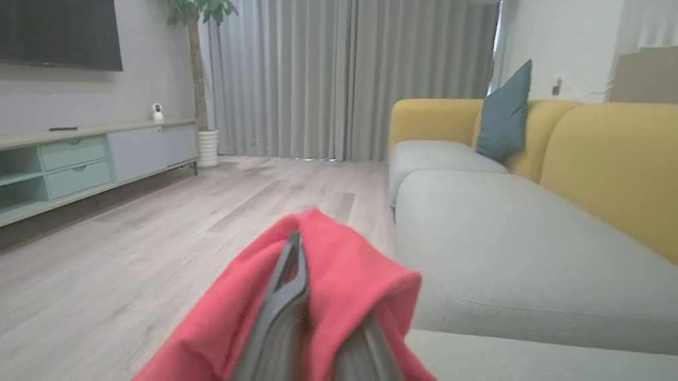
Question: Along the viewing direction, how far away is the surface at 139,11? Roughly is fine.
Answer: About 104 inches.

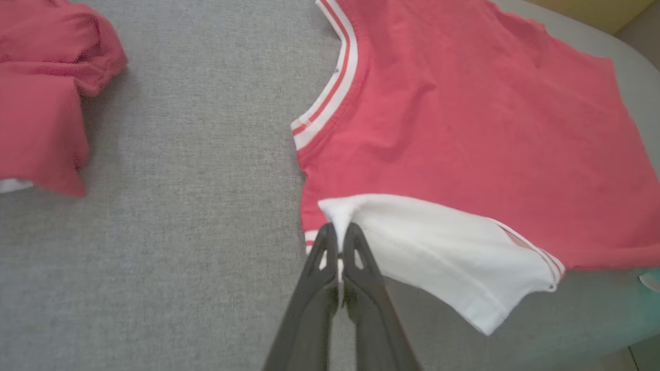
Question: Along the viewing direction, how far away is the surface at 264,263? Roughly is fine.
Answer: About 7 inches.

